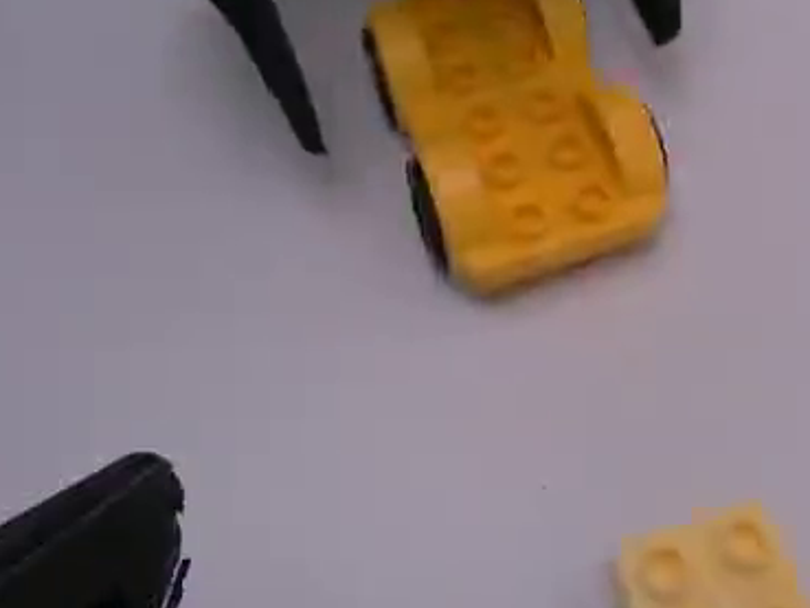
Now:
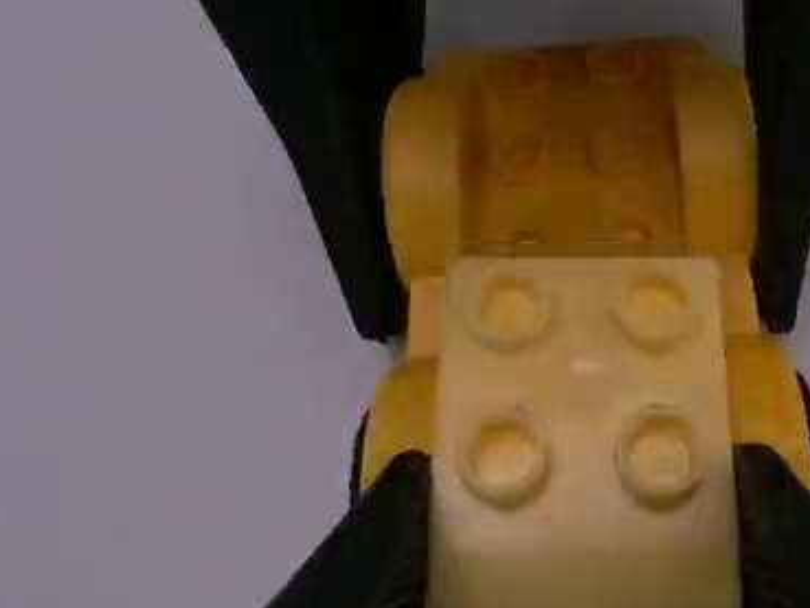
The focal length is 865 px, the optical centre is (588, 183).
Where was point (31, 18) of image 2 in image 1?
[23, 56]
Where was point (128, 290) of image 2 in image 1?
[168, 201]
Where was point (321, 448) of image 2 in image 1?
[335, 255]
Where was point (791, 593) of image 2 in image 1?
on the gripper
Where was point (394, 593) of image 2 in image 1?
on the gripper
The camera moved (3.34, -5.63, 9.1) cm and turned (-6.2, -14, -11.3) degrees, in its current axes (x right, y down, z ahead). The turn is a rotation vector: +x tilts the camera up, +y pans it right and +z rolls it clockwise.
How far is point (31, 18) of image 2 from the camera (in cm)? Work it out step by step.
Match in image 1: (23, 56)
Lens distortion: too large to triangulate
Depth: about 18.9 cm
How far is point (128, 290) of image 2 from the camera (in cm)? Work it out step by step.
Match in image 1: (168, 201)
Lens distortion: small
Corrected for the turn = (168, 201) rotated by (6.2, 14, 11.3) degrees = (415, 53)
Shift in x = 415 - 128 = 287 px
Pixels from centre = 415 - 588 = -173 px
Depth = (focal length * move right - pixels from centre * move ahead) / shift = (865 * 3.34 - (-173) * 9.1) / 287 = (2889.1 - (-1574.3)) / 287 = 4463.4 / 287 = 15.6 cm
